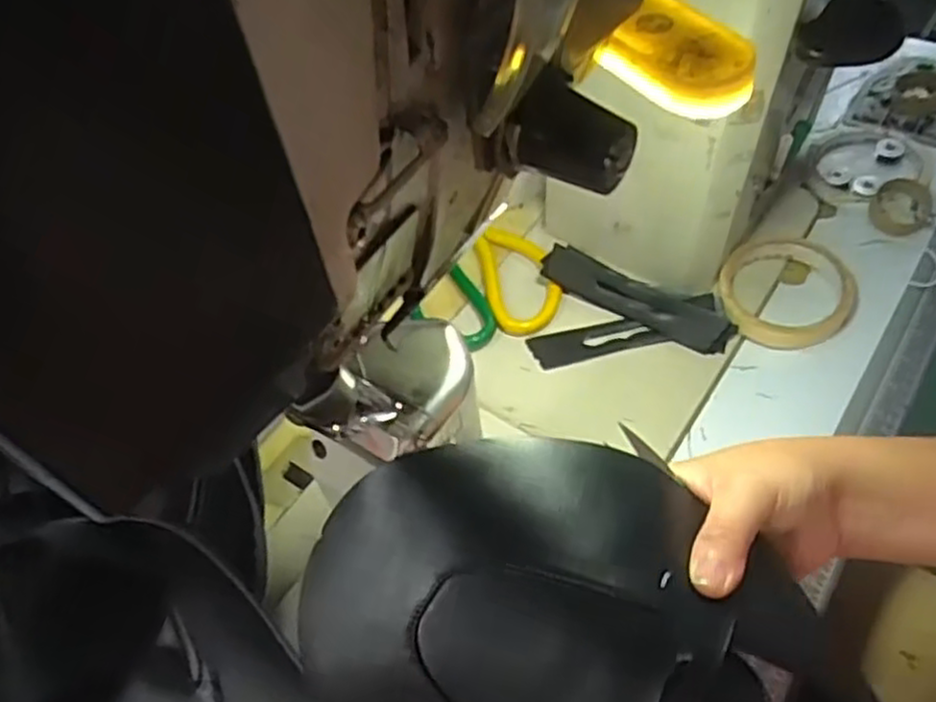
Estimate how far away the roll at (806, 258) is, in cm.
53.0
